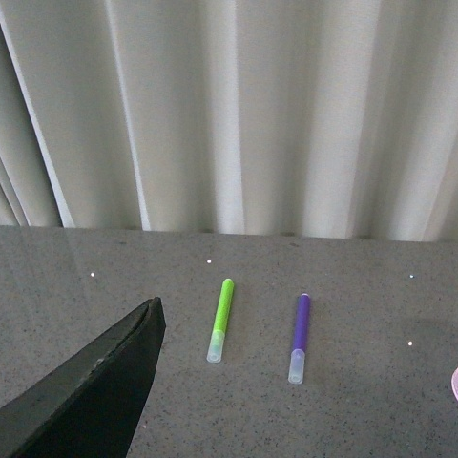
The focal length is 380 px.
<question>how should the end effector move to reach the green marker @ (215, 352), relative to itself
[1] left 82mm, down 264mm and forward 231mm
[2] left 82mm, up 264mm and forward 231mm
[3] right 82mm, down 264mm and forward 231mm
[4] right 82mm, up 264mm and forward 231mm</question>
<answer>1</answer>
